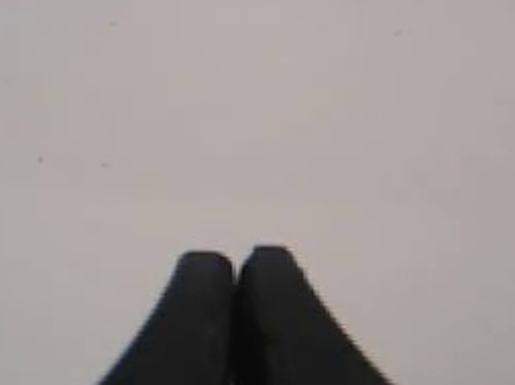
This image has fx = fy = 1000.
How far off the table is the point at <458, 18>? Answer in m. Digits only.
0.000
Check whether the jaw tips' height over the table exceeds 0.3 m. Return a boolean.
False.
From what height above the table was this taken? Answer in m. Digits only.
0.278
